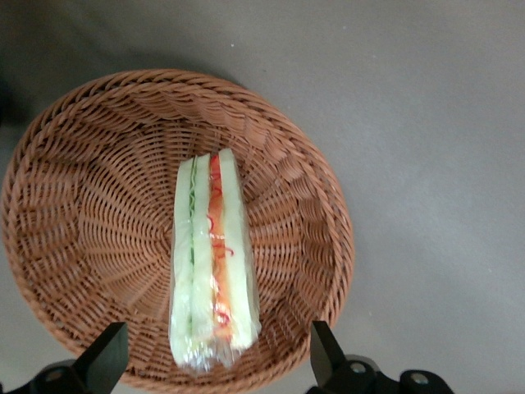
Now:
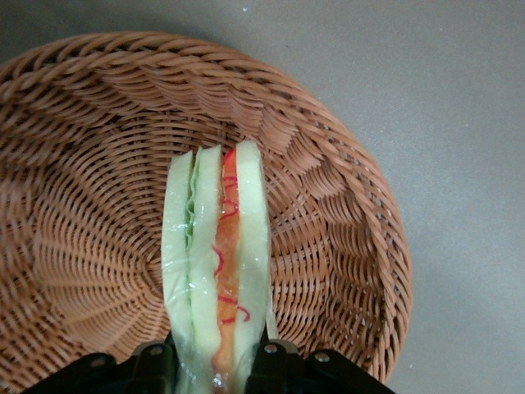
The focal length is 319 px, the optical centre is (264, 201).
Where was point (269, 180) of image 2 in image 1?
[253, 169]
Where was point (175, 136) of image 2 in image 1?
[184, 138]
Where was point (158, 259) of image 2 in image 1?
[172, 229]
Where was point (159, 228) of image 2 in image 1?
[172, 206]
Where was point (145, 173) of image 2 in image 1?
[162, 165]
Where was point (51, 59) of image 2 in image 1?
[101, 88]
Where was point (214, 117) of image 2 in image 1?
[212, 124]
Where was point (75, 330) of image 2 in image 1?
[110, 288]
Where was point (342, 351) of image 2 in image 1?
[310, 296]
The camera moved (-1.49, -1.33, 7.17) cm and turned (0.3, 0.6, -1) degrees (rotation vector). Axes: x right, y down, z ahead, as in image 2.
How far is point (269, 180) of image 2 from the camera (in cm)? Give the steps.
In image 1: (253, 169)
Lens distortion: small
With the camera's turn undone = (253, 169) rotated by (-0.3, -0.6, 1) degrees = (250, 170)
Shift in x = 250 − 269 = -19 px
Pixels from centre = 250 − 264 = -14 px
Depth = (focal length × move right − pixels from centre × move ahead) ÷ shift = (319 × (-1.49) − (-14) × 7.17) ÷ (-19) = (-475.31 − (-100.38)) ÷ (-19) = -374.93 ÷ (-19) = 19.7 cm
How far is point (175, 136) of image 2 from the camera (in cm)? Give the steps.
In image 1: (184, 138)
Lens distortion: small
With the camera's turn undone = (184, 138) rotated by (-0.3, -0.6, 1) degrees = (182, 138)
Shift in x = 182 − 175 = 7 px, too small to triangulate
Depth by eye ≈ 19.8 cm
